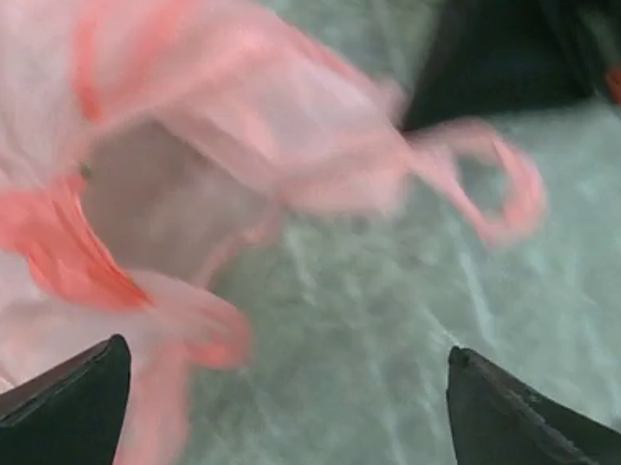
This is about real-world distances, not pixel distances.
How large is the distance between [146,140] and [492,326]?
0.238m

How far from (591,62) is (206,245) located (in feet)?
0.724

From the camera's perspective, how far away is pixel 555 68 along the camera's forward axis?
0.224 m

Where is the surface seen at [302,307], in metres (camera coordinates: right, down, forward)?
(-0.005, 0.044, 0.367)

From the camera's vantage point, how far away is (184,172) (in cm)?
36.4

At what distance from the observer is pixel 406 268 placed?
1.281ft

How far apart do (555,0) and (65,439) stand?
0.180 metres

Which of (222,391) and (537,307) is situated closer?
(222,391)

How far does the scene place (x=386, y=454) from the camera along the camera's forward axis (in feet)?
1.189

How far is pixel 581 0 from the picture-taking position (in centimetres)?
19.4

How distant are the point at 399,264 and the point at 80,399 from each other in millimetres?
290

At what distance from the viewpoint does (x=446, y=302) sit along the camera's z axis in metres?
0.394

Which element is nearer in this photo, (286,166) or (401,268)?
(286,166)

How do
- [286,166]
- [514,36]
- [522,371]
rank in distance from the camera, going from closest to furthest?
[514,36], [286,166], [522,371]

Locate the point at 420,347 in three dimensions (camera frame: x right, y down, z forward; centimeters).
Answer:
(6.7, 7.0, 38.2)

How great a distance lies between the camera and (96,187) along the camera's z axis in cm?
34.8

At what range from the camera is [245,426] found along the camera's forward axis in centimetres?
34.4

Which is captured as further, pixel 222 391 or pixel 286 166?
pixel 222 391

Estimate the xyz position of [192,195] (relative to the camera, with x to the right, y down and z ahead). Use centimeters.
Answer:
(-6.7, -2.1, 36.3)

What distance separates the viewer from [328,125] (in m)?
0.268

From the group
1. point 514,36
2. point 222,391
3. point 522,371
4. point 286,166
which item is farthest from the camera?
point 522,371

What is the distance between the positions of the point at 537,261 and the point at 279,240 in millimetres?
175

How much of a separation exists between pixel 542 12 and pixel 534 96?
0.131 ft
